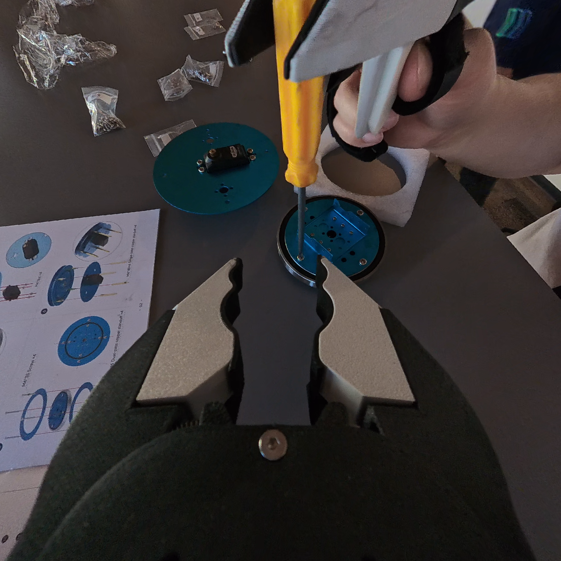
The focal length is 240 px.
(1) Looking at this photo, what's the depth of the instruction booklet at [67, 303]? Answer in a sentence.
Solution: I'd estimate 8.0 in.
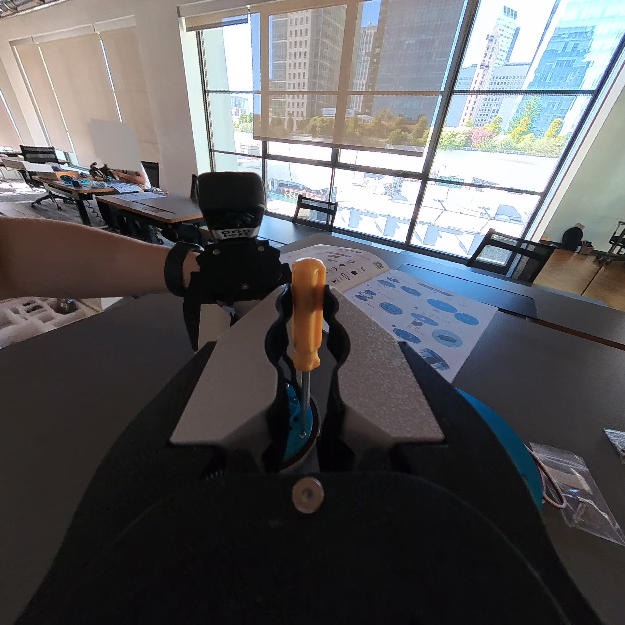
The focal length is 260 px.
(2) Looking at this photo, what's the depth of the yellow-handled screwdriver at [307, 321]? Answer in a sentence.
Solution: I'd estimate 5.4 in.
